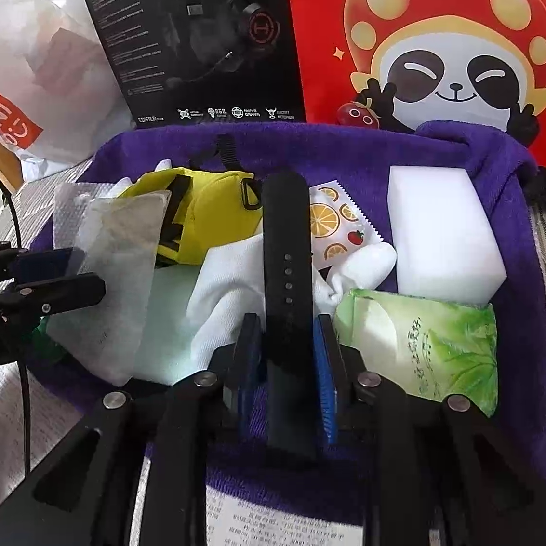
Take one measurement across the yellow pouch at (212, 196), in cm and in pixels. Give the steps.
Physical size ~ 5.7 cm
Edge pixels: (163, 224), (252, 174)
Apparent size = sqrt((252 - 163)**2 + (224 - 174)**2) = 102 px
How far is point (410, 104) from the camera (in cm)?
17.5
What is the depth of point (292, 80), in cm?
20.9
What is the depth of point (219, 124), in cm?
20.9
